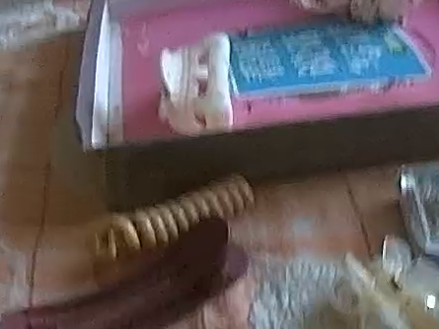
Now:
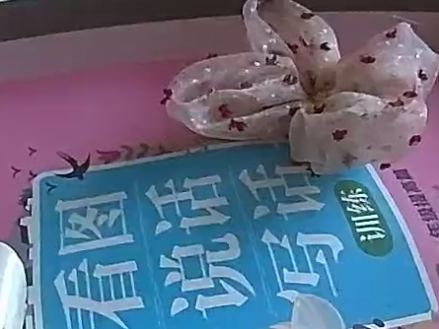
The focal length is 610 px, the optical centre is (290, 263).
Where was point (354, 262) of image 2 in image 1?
[387, 58]
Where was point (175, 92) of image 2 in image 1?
out of view
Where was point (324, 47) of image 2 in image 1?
out of view
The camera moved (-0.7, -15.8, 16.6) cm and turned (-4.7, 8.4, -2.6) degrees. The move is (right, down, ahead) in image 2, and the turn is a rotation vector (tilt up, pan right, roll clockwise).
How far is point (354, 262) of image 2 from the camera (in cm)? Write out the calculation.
Match in image 1: (387, 58)
Lens distortion: too large to triangulate
Depth ~ 19.4 cm
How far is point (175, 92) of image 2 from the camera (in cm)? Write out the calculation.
Match in image 1: out of view, so can't triangulate
Depth ~ 18.7 cm
